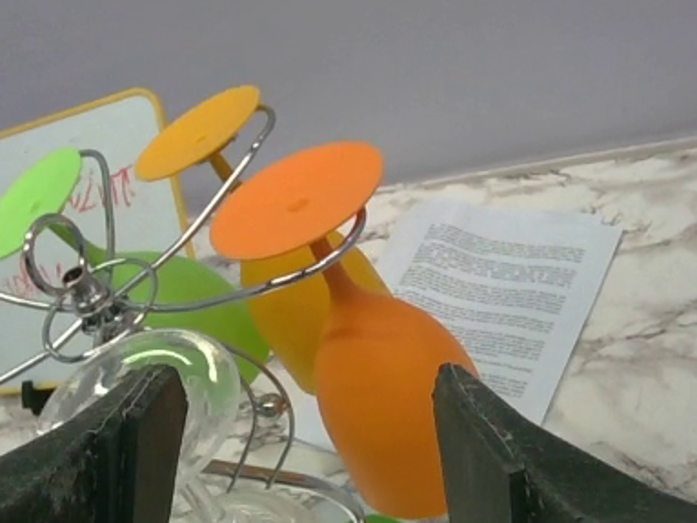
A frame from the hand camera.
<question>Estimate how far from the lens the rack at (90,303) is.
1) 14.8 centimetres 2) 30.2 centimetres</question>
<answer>2</answer>
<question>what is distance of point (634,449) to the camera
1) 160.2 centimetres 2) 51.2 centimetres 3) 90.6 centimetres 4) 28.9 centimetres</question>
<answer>2</answer>
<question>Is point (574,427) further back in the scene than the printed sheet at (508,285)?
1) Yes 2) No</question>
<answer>2</answer>
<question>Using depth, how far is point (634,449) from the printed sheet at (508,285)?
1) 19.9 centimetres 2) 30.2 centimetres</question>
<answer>1</answer>
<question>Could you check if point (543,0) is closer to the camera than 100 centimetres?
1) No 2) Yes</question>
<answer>2</answer>
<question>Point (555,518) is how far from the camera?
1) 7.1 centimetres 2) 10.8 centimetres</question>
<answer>1</answer>
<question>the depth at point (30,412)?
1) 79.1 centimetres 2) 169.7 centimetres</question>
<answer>1</answer>
